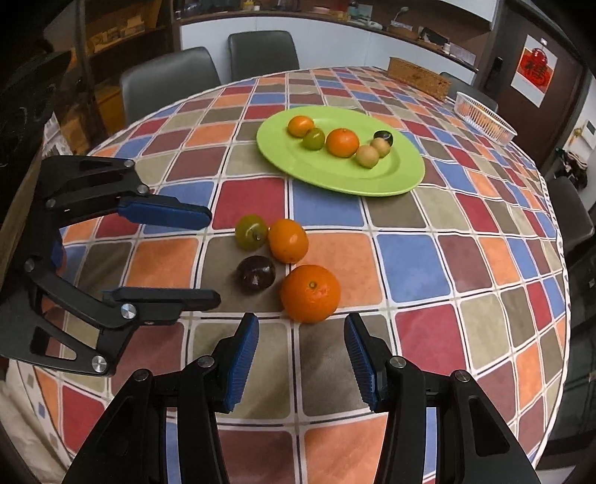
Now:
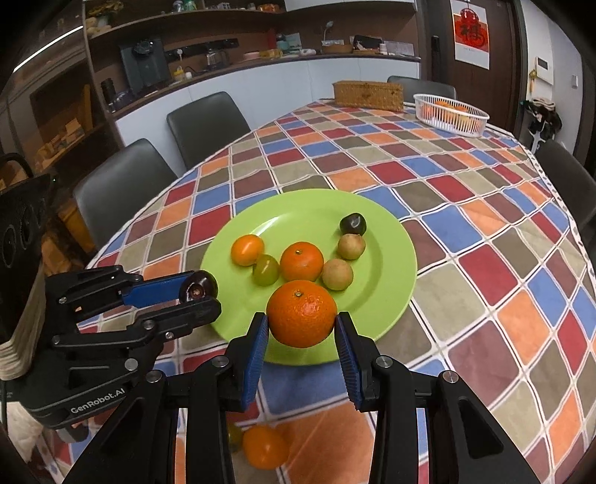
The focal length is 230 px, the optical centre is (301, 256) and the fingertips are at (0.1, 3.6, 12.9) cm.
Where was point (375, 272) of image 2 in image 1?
[392, 168]
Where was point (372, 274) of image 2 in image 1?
[391, 169]
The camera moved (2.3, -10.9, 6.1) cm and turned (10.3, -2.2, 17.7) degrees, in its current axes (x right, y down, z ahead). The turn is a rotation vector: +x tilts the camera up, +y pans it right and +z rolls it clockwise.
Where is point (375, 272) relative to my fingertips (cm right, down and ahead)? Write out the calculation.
Match in image 1: (392, 168)
Lens distortion: too large to triangulate
Depth by eye ≈ 21.0 cm
Right of the camera ≈ 7.0 cm
Down from the camera ≈ 1.5 cm
Offset = (right, down, depth) − fingertips = (7.0, 1.5, 21.0) − (0.1, 3.6, 12.9) = (6.9, -2.1, 8.1) cm
Between the fingers? no
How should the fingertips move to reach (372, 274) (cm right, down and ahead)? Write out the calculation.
Match in image 1: (391, 169)
Lens distortion: too large to triangulate
Depth by eye ≈ 21.0 cm
Right of the camera ≈ 6.7 cm
Down from the camera ≈ 1.7 cm
Offset = (right, down, depth) − fingertips = (6.7, 1.7, 21.0) − (0.1, 3.6, 12.9) = (6.6, -1.9, 8.1) cm
Between the fingers? no
